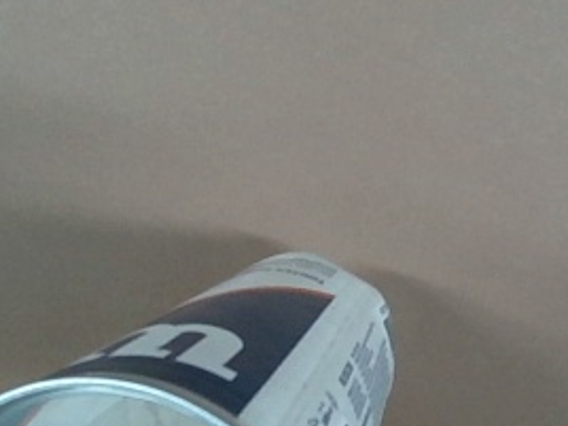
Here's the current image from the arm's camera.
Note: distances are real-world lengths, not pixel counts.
Kindly provide the distance between point <22, 244> and point <117, 111>. Answer: The distance is about 8 cm.
Kindly provide the distance between point <318, 126> and point <100, 302>. Answer: The distance is about 13 cm.
Kindly provide the distance between point <549, 196> and point <176, 1>. Answer: The distance is about 19 cm.
Guess how far point <22, 244> is from the lens. Answer: Close to 39 cm.
How far into the scene is point <117, 111>, counting from the camera? Answer: Roughly 38 cm.
